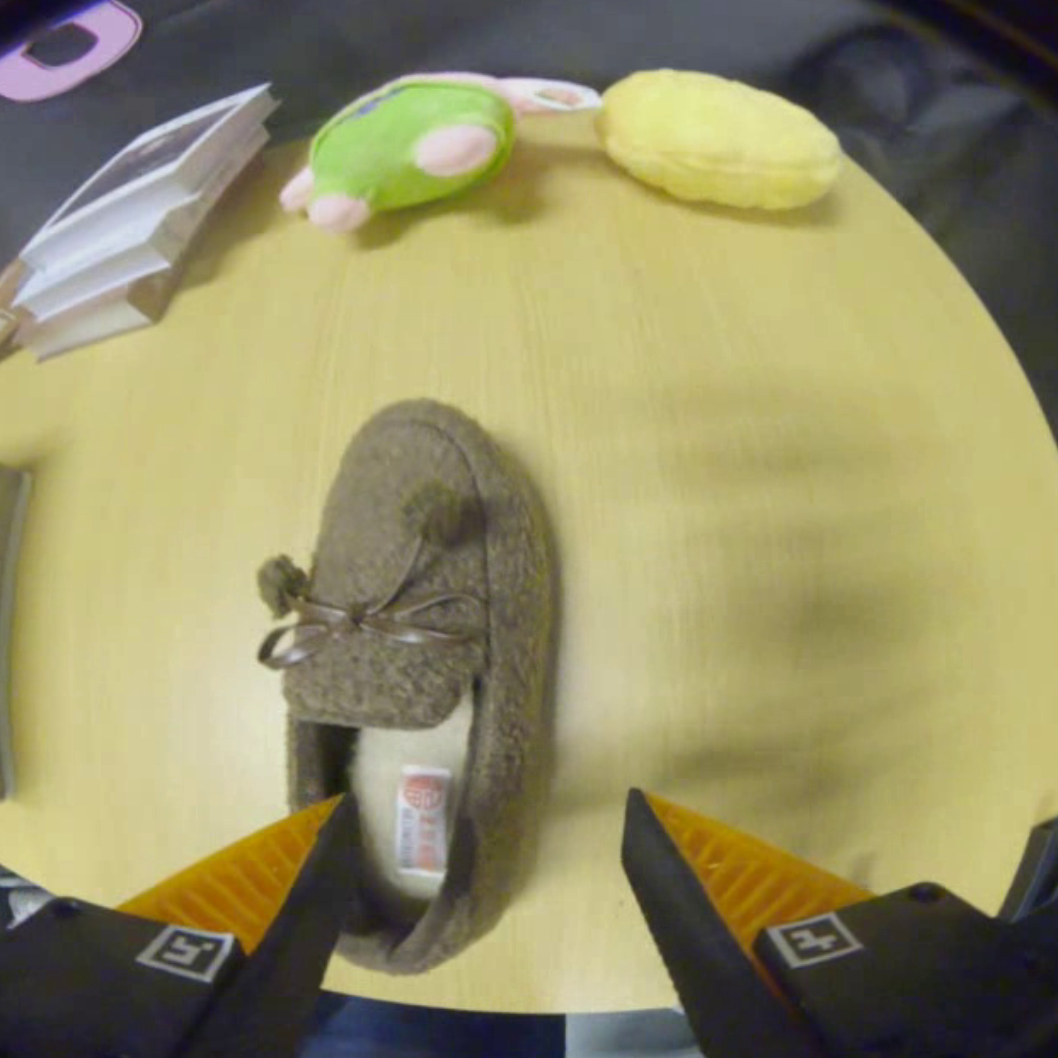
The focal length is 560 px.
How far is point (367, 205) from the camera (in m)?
0.261
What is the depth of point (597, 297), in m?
0.273
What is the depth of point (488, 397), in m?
0.266
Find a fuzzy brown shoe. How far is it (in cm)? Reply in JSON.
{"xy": [409, 648], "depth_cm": 16.7}
